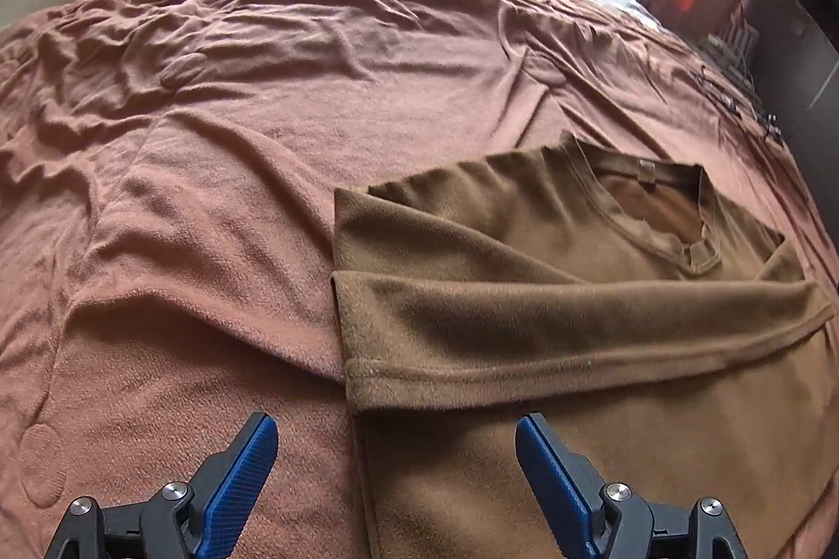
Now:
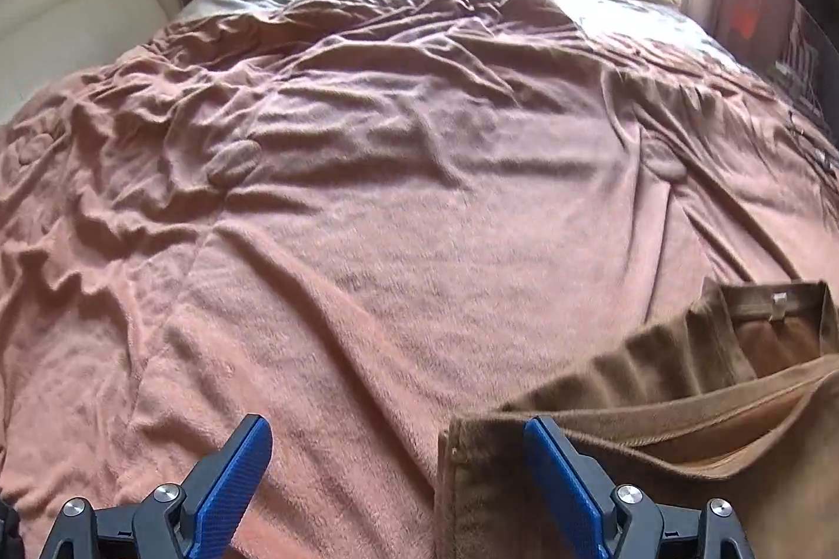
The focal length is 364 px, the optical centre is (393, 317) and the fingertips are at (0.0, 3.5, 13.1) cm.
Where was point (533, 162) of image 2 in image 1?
[426, 65]
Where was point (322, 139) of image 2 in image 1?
[258, 49]
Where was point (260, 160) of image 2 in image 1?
[206, 66]
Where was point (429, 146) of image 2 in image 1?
[342, 53]
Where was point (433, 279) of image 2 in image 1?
[337, 128]
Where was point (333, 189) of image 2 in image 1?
[264, 82]
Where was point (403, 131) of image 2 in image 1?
[323, 43]
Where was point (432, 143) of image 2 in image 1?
[345, 51]
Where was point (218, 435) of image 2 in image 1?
[165, 230]
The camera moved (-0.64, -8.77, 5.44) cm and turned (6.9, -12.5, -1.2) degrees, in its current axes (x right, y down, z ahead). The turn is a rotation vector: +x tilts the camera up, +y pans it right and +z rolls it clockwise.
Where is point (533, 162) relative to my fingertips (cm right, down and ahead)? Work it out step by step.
In image 1: (426, 65)
Lens distortion: too large to triangulate
Estimated depth: about 24.8 cm
Right of the camera: about 10.9 cm
Down from the camera: about -12.1 cm
From the fingertips = (right, down, depth) - fingertips = (10.9, -12.1, 24.8) - (0.0, 3.5, 13.1) = (10.9, -15.6, 11.7) cm
Between the fingers? no
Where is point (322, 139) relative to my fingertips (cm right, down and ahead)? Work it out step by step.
In image 1: (258, 49)
Lens distortion: too large to triangulate
Estimated depth: about 26.7 cm
Right of the camera: about -5.8 cm
Down from the camera: about -14.5 cm
From the fingertips = (right, down, depth) - fingertips = (-5.8, -14.5, 26.7) - (0.0, 3.5, 13.1) = (-5.8, -18.0, 13.6) cm
Between the fingers? no
